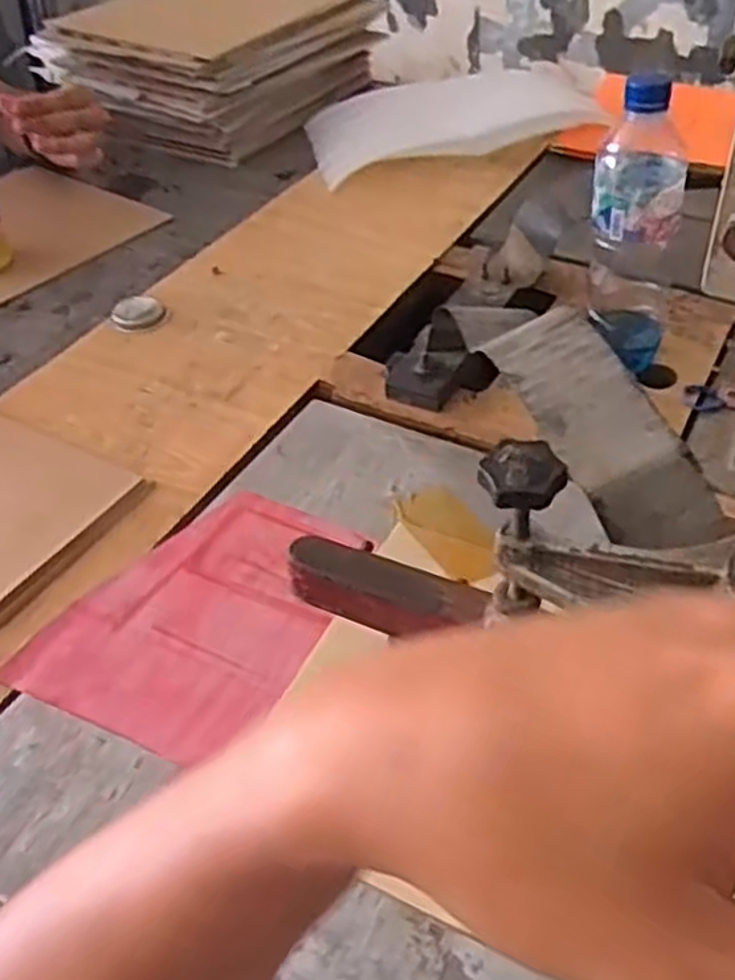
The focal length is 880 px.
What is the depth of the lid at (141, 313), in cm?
77.2
